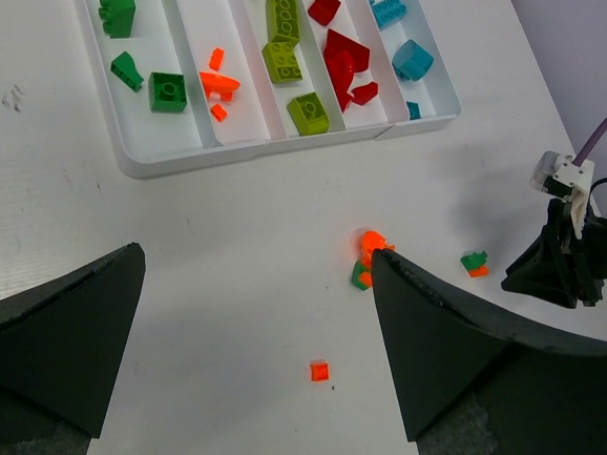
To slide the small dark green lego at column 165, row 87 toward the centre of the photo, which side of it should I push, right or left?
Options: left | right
left
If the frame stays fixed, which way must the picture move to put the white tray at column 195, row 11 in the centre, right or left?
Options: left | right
right
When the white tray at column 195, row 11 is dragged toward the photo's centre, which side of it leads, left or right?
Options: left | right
right
